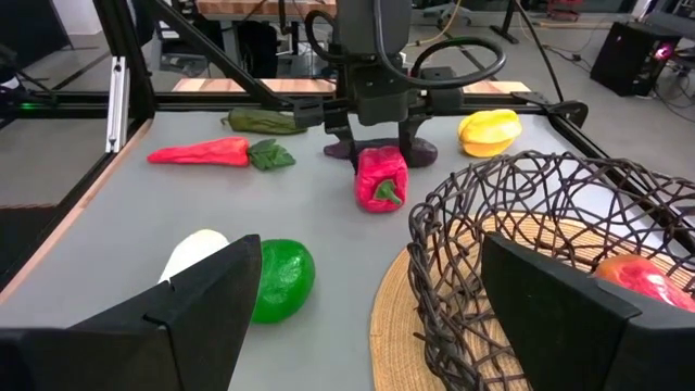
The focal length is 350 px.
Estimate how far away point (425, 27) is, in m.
3.995
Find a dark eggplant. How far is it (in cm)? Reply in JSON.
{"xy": [424, 156], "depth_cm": 49.7}
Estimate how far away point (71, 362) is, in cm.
4.1
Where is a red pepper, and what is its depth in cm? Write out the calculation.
Location: (382, 168)
Edge pixels: (381, 148), (381, 211)
Apparent span = 211 - 148 = 63 px
True span ≈ 7.5 cm
Distance = focal length * true span / apparent span = 350 * 7.5 / 63 = 41.7 cm
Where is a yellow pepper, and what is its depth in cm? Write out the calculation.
Location: (491, 128)
Edge pixels: (458, 133), (519, 133)
Apparent span = 519 - 458 = 61 px
True span ≈ 8.7 cm
Distance = focal length * true span / apparent span = 350 * 8.7 / 61 = 49.9 cm
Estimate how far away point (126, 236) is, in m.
0.388
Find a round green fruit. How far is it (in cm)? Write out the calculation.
Location: (288, 273)
Edge pixels: (280, 321), (291, 240)
Apparent span = sqrt((291 - 280)^2 + (321 - 240)^2) = 82 px
True span ≈ 6.8 cm
Distance = focal length * true span / apparent span = 350 * 6.8 / 82 = 29.0 cm
